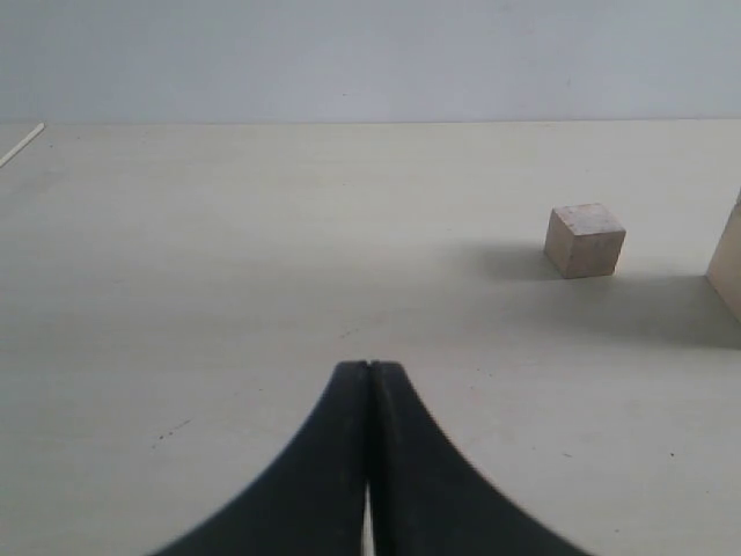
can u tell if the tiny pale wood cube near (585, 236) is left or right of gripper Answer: right
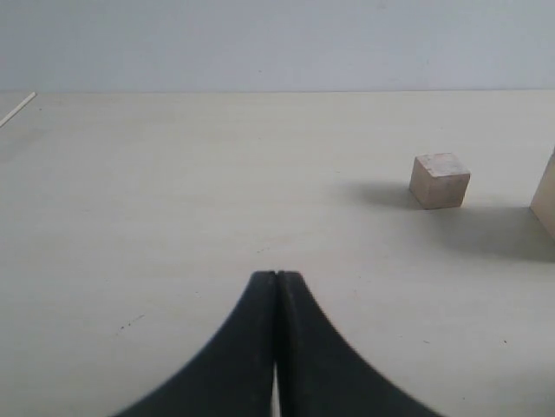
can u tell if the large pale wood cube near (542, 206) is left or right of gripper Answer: right
